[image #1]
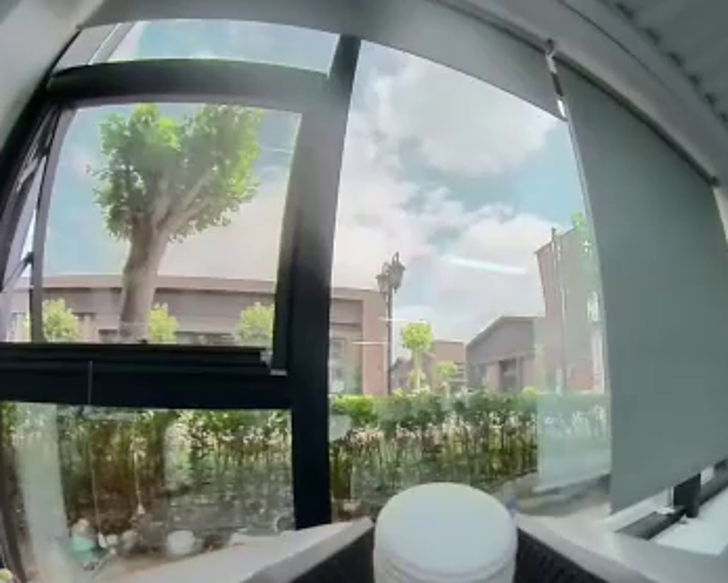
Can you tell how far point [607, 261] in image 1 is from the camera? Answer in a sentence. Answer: The camera is separated from point [607, 261] in image 1 by 88.1 centimeters.
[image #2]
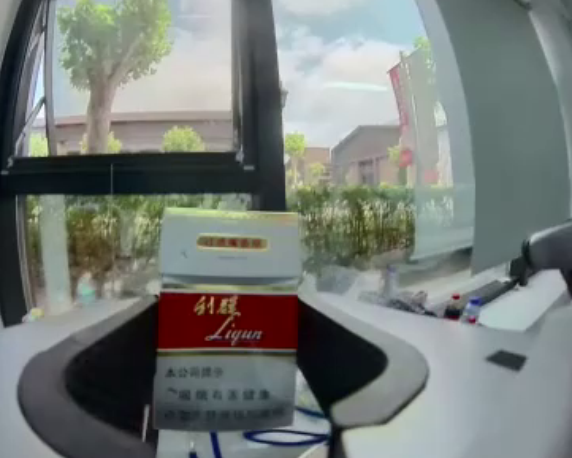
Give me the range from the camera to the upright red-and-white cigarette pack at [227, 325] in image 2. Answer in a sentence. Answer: Relative to the camera, the upright red-and-white cigarette pack at [227, 325] in image 2 sits at a depth of 10.1 centimeters.
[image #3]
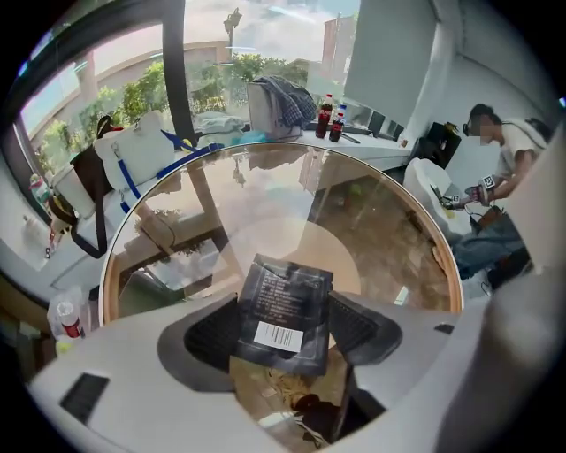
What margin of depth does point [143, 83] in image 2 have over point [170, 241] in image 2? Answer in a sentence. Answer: Point [143, 83] in image 2 sits deeper in the scene than point [170, 241] in image 2, by 48.2 centimeters.
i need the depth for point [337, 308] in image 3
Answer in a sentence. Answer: The distance between the lens and point [337, 308] in image 3 is 7.4 centimeters.
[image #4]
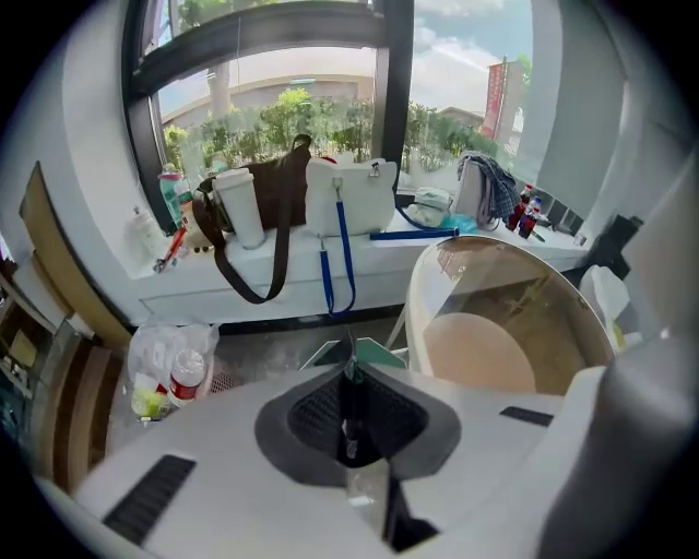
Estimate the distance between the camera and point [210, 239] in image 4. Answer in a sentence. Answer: The z-distance from the camera to point [210, 239] in image 4 is 34.6 centimeters.
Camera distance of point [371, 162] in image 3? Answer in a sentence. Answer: Point [371, 162] in image 3 appears at a camera distance of 92.9 centimeters.
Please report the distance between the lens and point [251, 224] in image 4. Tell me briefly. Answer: Point [251, 224] in image 4 sits 35.6 centimeters from the camera.
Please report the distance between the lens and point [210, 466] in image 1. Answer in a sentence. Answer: Relative to the camera, point [210, 466] in image 1 sits at a depth of 65.6 centimeters.
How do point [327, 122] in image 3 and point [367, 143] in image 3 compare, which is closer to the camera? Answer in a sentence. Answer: Between point [327, 122] in image 3 and point [367, 143] in image 3, the one more in the foreground is point [327, 122] in image 3.
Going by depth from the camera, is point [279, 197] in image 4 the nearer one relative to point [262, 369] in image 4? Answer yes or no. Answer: Yes.
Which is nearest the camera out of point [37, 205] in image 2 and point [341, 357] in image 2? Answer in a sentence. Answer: Of point [37, 205] in image 2 and point [341, 357] in image 2, the shallower in depth is point [341, 357] in image 2.
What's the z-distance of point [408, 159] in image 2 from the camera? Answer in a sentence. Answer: The camera's distance to point [408, 159] in image 2 comes out to 84.3 centimeters.
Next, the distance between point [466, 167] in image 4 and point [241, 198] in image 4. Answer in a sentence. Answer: distance from point [466, 167] in image 4 to point [241, 198] in image 4 is roughly 68.3 centimeters
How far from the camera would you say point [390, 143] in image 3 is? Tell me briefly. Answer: Point [390, 143] in image 3 sits 113.9 centimeters from the camera.
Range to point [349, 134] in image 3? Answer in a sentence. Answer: The z-distance from the camera to point [349, 134] in image 3 is 88.7 centimeters.
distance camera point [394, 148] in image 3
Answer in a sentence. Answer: The distance from the camera to point [394, 148] in image 3 is 102.4 centimeters.
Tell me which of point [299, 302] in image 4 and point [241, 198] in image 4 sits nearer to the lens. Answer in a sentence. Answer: Of the two, point [299, 302] in image 4 and point [241, 198] in image 4, the one nearest the camera is point [241, 198] in image 4.
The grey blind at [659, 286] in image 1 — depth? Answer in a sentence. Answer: The grey blind at [659, 286] in image 1 is at a depth of 93.0 centimeters.
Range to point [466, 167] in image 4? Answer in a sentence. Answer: The photo places point [466, 167] in image 4 at a depth of 42.8 centimeters.
